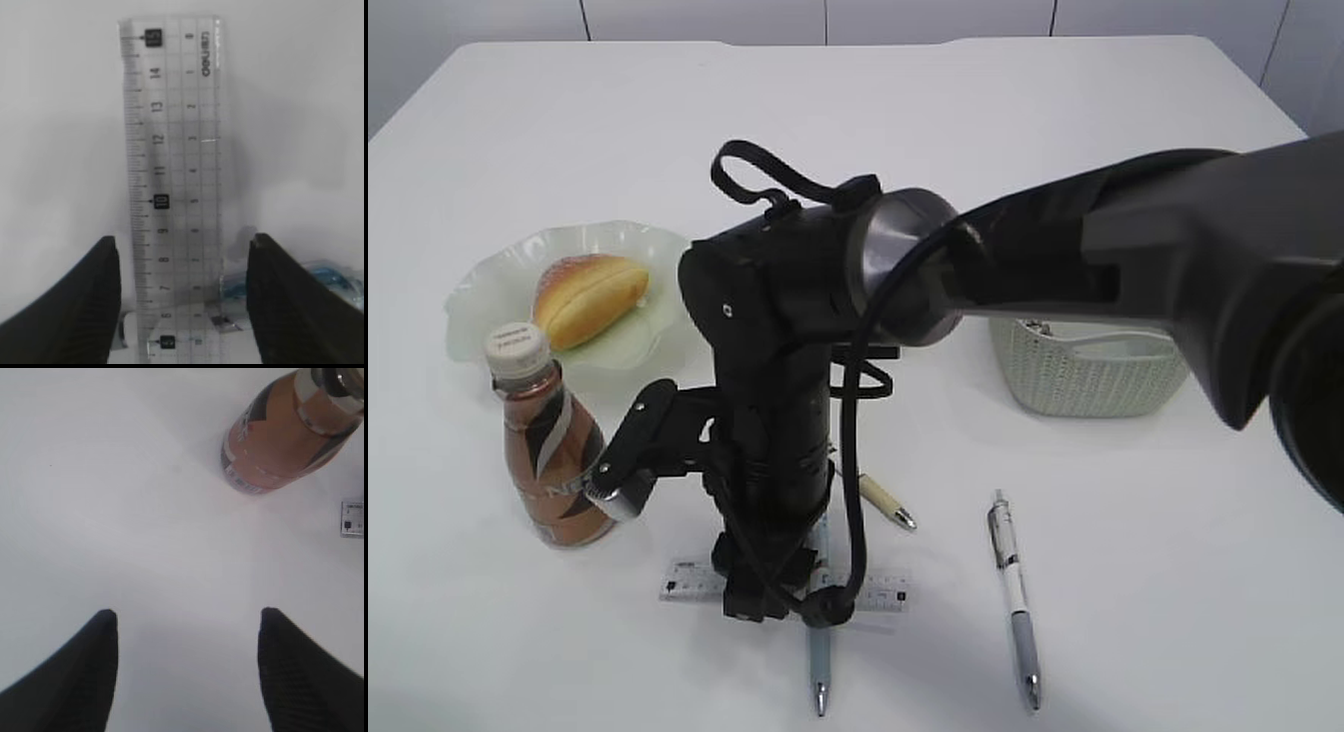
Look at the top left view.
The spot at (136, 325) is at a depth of 134 millimeters.
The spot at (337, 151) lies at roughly 118 millimeters from the camera.
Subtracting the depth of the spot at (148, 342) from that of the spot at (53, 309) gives -55 millimeters.
